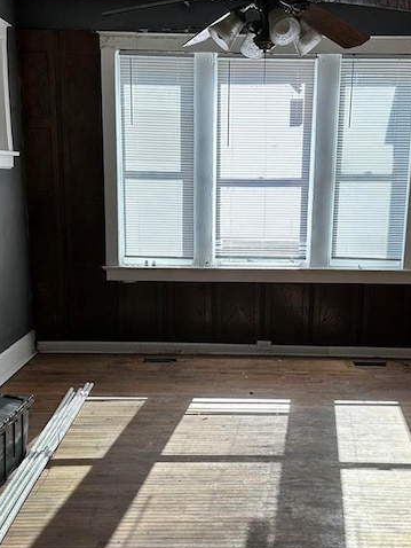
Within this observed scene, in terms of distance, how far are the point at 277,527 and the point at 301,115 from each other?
344cm

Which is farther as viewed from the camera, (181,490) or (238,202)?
(238,202)

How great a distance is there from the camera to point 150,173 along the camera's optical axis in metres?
5.25

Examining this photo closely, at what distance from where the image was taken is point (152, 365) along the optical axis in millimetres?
5120

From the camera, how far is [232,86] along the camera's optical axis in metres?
5.12

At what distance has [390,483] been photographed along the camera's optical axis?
123 inches

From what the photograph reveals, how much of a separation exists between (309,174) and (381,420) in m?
2.16

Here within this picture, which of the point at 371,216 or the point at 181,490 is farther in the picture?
the point at 371,216

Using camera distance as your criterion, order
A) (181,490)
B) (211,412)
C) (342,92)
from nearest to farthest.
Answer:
1. (181,490)
2. (211,412)
3. (342,92)

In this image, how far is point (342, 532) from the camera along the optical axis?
2687 millimetres

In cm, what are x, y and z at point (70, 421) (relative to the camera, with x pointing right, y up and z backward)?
(-85, -93, -393)

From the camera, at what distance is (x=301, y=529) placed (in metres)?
2.72

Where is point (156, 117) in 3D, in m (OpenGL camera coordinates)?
(-0.40, 1.27, -5.19)

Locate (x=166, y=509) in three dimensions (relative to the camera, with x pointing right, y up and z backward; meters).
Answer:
(-0.18, -1.11, -2.89)

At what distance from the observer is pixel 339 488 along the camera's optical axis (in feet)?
10.1

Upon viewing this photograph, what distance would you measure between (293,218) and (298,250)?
27 cm

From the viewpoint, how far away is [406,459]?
340 cm

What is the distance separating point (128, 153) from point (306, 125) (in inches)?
57.9

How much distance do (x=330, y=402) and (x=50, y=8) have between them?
12.3 feet

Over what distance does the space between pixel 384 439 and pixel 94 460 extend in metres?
1.70

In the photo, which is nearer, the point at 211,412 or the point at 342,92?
the point at 211,412

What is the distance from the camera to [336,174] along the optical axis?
5160mm

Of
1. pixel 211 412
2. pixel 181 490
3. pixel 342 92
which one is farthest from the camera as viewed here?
pixel 342 92
